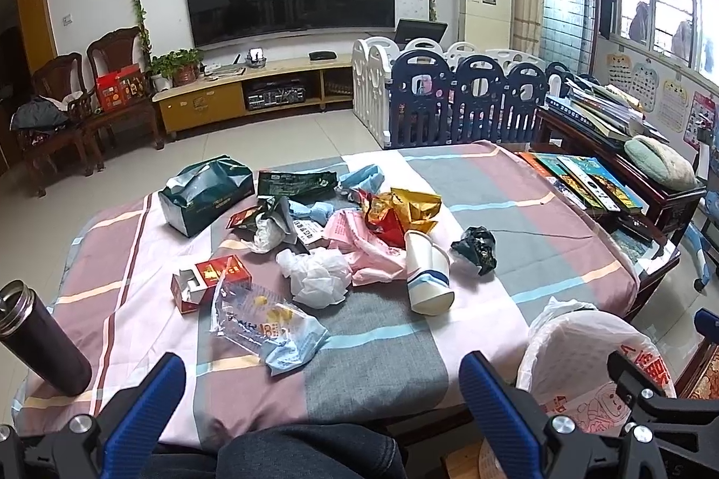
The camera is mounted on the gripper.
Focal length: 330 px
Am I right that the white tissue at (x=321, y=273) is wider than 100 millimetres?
no
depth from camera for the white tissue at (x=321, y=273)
approximately 0.383 metres
